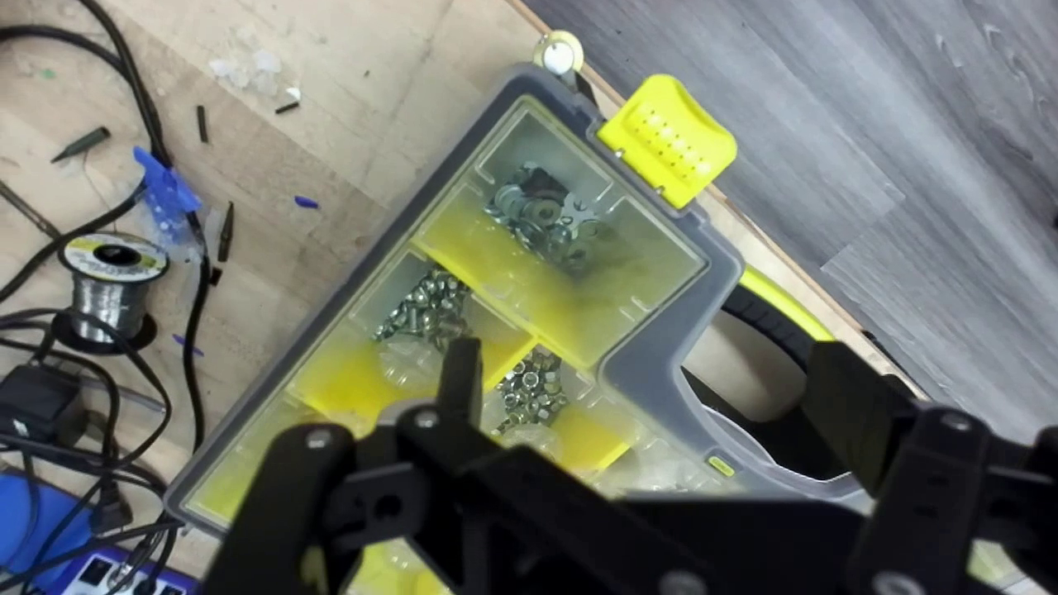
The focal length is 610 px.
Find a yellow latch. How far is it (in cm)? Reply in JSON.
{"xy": [669, 140], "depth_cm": 23.9}
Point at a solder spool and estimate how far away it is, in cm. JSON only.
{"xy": [111, 289], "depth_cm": 34.7}
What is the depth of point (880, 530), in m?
0.079
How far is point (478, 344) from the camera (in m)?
0.151
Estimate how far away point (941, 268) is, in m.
1.465
